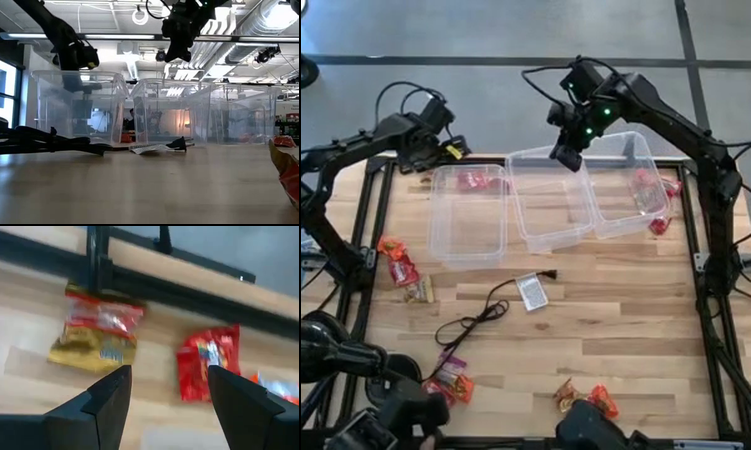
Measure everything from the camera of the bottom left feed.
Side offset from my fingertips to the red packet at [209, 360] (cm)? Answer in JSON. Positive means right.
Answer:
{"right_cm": 4.3}
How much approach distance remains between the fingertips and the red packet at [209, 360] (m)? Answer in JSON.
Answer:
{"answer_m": 0.080}
